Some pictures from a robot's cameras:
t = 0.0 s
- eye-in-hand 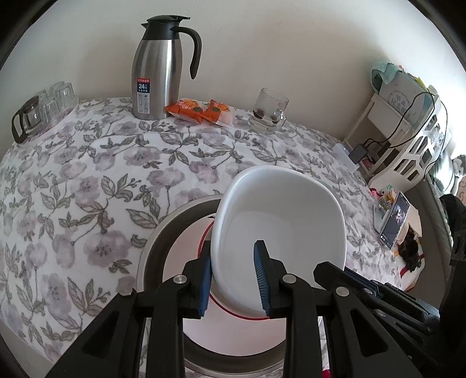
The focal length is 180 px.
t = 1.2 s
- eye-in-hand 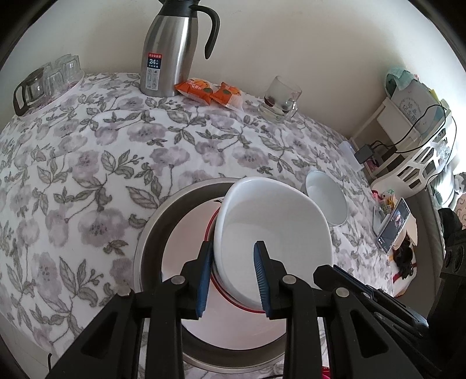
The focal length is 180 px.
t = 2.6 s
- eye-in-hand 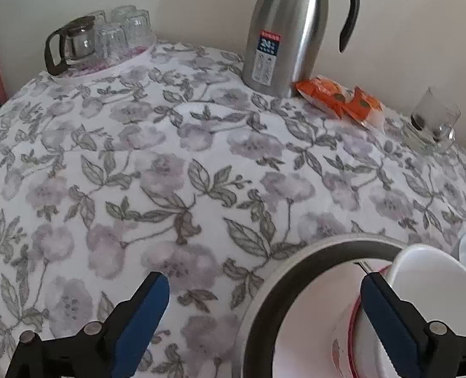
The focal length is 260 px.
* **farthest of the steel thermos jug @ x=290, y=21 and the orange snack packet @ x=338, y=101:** The orange snack packet
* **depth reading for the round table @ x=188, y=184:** 30.5 cm
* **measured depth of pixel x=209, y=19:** 50.8 cm
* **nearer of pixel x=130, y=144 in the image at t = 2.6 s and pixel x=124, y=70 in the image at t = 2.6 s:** Pixel x=130, y=144 in the image at t = 2.6 s
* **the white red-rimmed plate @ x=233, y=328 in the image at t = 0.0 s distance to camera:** 15.2 cm
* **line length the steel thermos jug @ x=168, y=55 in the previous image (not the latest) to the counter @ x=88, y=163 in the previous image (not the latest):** 27.4 cm
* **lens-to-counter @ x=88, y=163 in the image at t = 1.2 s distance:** 22.6 cm
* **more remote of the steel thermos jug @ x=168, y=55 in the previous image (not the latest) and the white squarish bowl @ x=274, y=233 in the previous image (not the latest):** The steel thermos jug
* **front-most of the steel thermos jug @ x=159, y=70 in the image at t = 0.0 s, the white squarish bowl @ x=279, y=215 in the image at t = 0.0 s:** The white squarish bowl
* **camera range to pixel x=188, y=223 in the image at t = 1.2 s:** 18.4 cm
